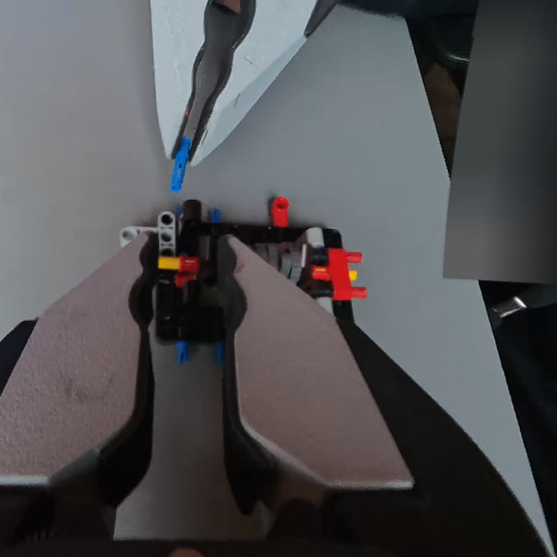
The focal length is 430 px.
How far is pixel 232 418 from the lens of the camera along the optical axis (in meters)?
0.073

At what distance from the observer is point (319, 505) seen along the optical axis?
66mm

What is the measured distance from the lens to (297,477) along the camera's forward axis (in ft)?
0.219

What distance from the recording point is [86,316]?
8.9cm

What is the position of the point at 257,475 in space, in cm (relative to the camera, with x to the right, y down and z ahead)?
(-0.4, 3.3, 7.1)

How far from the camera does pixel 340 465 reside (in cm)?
6.9

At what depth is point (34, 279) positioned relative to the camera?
164mm

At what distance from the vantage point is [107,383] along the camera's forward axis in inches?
2.93

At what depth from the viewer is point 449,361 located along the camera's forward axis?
227 millimetres

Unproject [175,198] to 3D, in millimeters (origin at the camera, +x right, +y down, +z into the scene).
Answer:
(-52, -38, 202)

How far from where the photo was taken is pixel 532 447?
0.252 m
